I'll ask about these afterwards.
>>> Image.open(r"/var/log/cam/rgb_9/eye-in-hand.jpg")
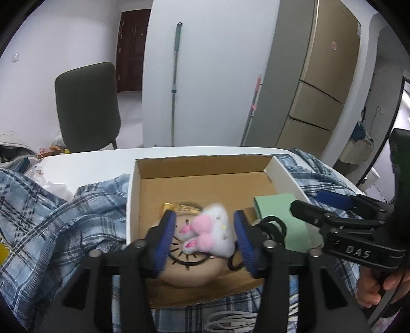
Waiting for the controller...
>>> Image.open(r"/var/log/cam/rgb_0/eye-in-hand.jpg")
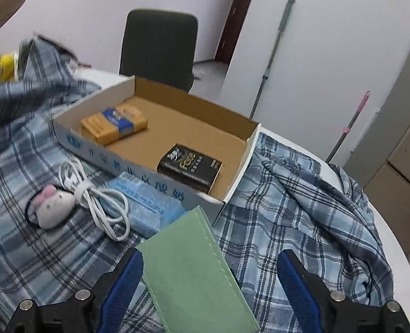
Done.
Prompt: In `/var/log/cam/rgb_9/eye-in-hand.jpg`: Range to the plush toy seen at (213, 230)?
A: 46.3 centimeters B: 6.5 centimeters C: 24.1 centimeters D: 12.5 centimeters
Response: D: 12.5 centimeters

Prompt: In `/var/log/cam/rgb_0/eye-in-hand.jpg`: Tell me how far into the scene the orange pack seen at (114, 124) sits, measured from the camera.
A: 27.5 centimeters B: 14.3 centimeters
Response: A: 27.5 centimeters

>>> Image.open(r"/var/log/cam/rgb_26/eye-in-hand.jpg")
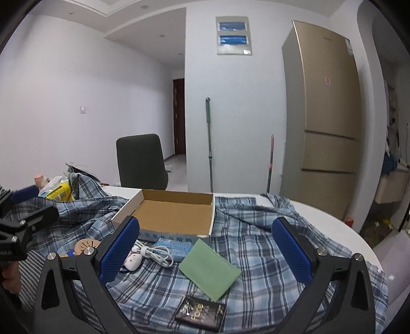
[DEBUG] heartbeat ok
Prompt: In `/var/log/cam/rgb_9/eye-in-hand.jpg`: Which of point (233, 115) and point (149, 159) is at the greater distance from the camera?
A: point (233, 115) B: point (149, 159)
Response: A: point (233, 115)

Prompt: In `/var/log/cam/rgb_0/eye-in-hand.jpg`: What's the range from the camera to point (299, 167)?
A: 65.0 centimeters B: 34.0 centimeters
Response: B: 34.0 centimeters

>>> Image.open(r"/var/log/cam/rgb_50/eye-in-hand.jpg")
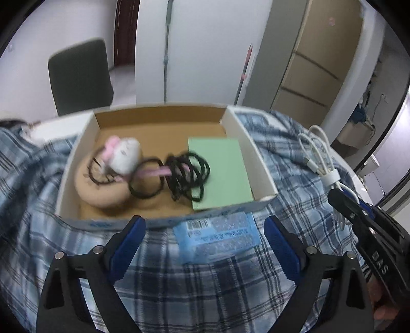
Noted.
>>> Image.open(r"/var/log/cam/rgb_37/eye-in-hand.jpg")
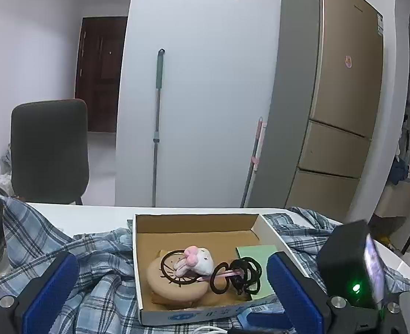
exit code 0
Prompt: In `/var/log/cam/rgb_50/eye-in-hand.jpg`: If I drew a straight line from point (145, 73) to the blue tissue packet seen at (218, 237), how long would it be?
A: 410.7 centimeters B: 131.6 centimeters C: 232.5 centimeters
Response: B: 131.6 centimeters

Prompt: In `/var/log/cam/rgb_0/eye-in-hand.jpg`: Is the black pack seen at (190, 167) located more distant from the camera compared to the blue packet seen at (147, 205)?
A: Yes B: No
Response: A: Yes

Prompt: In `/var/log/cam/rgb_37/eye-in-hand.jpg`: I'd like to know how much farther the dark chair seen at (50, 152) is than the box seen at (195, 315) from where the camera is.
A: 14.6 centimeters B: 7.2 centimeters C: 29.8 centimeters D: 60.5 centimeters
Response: D: 60.5 centimeters

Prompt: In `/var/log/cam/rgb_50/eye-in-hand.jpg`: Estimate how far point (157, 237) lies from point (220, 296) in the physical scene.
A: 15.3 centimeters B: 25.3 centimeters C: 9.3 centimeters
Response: C: 9.3 centimeters

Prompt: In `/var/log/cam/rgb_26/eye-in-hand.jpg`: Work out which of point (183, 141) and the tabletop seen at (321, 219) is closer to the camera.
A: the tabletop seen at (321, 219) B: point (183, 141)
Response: A: the tabletop seen at (321, 219)

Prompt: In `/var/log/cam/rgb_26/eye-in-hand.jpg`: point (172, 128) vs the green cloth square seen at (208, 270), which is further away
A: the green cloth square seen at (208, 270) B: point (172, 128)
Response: B: point (172, 128)

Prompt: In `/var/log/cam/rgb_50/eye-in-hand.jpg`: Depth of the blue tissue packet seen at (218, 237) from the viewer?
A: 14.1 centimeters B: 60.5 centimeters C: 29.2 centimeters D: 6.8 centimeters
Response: A: 14.1 centimeters

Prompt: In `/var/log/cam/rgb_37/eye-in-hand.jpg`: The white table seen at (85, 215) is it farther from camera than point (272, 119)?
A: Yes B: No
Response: B: No

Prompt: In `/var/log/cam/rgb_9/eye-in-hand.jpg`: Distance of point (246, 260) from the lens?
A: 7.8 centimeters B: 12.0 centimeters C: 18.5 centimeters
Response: A: 7.8 centimeters

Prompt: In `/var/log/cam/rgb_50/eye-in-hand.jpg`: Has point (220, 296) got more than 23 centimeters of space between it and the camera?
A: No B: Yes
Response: A: No

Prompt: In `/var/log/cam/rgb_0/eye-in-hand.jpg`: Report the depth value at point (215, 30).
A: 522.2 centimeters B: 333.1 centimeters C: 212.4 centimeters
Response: B: 333.1 centimeters

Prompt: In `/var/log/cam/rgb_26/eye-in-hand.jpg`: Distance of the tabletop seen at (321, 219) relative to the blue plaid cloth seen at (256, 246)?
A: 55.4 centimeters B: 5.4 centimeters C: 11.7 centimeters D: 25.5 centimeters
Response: D: 25.5 centimeters

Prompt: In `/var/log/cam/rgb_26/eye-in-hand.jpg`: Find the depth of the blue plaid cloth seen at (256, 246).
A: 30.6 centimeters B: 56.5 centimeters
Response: A: 30.6 centimeters

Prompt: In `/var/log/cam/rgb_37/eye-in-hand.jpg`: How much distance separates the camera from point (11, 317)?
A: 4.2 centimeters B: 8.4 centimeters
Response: A: 4.2 centimeters

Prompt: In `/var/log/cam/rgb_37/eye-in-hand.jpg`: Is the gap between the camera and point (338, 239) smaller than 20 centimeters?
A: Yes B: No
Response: A: Yes

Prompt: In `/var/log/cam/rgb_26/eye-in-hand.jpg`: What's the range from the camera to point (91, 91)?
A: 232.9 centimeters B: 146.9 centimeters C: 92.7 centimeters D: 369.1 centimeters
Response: B: 146.9 centimeters

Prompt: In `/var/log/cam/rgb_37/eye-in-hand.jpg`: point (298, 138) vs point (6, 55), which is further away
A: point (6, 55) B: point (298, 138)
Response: A: point (6, 55)

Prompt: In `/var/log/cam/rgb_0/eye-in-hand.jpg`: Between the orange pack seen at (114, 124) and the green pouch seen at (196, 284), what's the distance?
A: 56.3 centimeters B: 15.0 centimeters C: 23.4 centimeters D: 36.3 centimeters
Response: C: 23.4 centimeters

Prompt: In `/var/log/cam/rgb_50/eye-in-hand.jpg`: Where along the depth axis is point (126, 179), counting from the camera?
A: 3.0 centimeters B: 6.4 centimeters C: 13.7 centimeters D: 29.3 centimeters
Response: C: 13.7 centimeters

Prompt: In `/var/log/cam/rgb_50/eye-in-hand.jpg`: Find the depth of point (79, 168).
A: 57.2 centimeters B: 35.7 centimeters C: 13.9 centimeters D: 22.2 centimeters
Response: C: 13.9 centimeters

